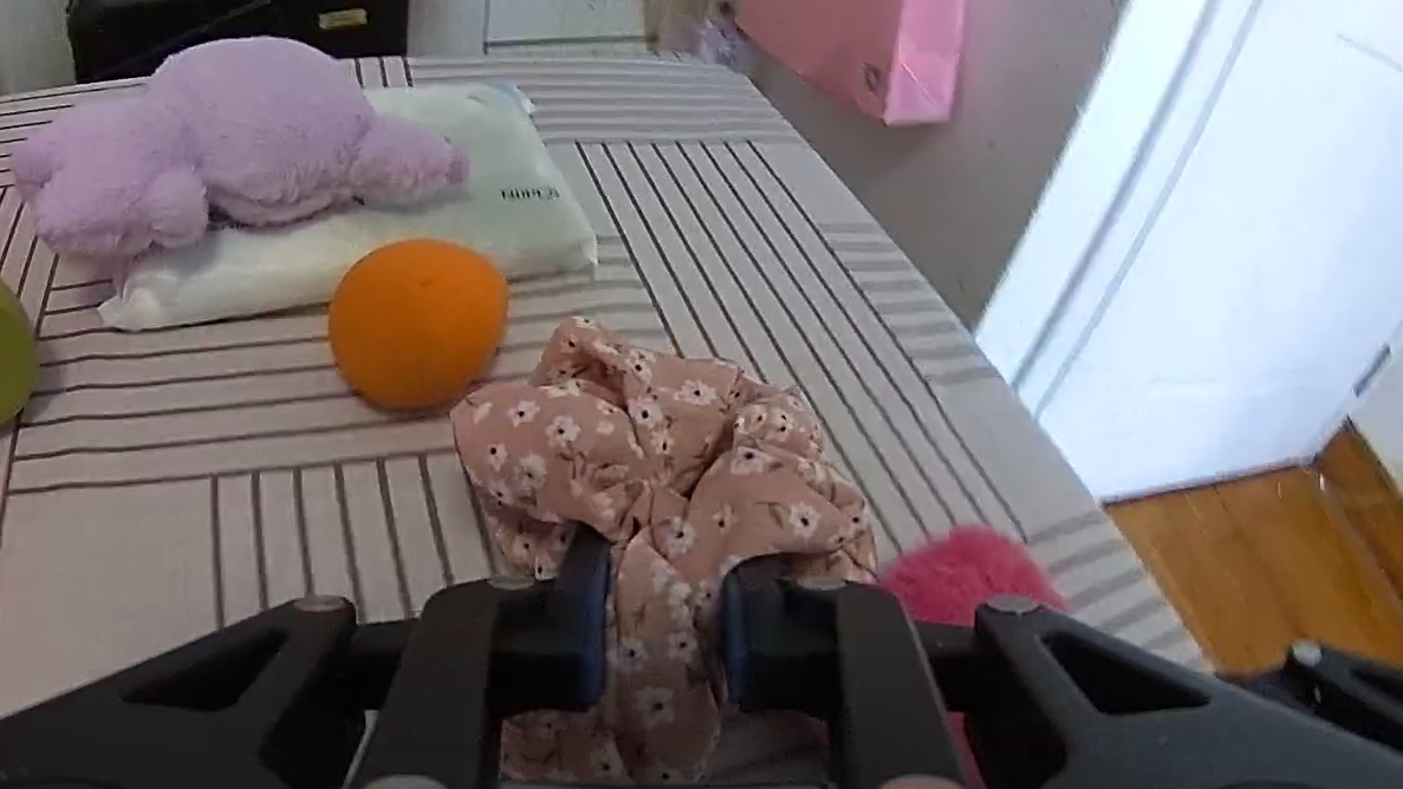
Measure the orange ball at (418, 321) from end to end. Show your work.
Physical size ≈ 4.1 cm
Edges: (418, 239), (418, 412)
Size in pixels = 412 - 239 = 173 px
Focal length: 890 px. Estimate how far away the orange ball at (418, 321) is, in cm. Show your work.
Distance from the camera = focal length * physical size / size in pixels = 890 * 4.1 / 173 = 21.1 cm
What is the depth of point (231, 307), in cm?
21.6
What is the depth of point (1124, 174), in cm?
68.7
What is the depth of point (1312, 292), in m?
0.90
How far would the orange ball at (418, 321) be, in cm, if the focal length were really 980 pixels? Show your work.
Distance from the camera = focal length * physical size / size in pixels = 980 * 4.1 / 173 = 23.2 cm
